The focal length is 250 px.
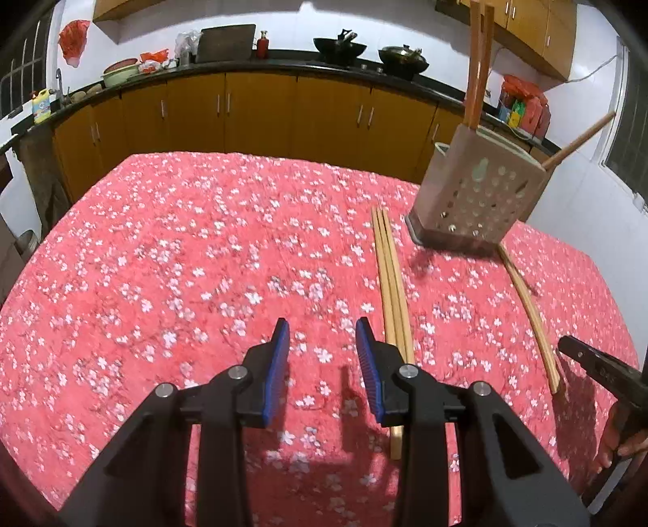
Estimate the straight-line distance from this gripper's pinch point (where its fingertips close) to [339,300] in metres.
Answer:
0.069

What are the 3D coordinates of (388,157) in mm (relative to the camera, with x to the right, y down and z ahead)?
(373, -607, 1294)

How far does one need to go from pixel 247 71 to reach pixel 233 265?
1.240m

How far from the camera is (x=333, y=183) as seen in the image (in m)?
0.325

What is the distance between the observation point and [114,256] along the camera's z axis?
0.602 feet

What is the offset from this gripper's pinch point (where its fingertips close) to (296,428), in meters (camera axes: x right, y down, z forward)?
(-0.016, 0.064, -0.005)

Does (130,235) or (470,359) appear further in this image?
(130,235)

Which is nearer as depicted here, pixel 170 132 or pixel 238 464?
pixel 238 464

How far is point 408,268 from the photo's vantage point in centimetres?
23.7

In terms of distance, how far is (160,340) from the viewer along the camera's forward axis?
14.5 cm

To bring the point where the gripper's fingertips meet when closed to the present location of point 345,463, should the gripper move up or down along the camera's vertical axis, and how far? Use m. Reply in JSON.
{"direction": "down", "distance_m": 0.084}

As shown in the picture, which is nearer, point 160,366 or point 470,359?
point 160,366

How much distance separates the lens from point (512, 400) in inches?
5.73

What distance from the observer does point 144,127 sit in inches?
41.84

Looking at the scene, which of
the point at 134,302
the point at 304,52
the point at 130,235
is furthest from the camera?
the point at 304,52

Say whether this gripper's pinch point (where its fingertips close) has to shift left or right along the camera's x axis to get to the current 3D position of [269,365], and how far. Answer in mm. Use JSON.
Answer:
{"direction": "left", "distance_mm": 18}

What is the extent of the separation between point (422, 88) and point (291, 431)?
1.494 meters

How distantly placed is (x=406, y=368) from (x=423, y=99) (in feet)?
4.592

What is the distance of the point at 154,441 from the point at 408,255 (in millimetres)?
256

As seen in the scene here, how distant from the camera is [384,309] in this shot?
194 mm

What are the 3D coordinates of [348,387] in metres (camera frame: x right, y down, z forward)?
(0.017, 0.081, 0.150)

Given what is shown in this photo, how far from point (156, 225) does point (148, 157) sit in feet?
0.730

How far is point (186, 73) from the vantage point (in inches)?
34.54

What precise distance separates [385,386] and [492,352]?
180mm

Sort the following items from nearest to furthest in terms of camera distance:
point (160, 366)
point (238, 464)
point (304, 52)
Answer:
1. point (238, 464)
2. point (160, 366)
3. point (304, 52)

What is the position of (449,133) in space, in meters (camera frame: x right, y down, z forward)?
(0.717, -0.744, 1.142)

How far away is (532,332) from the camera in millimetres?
201
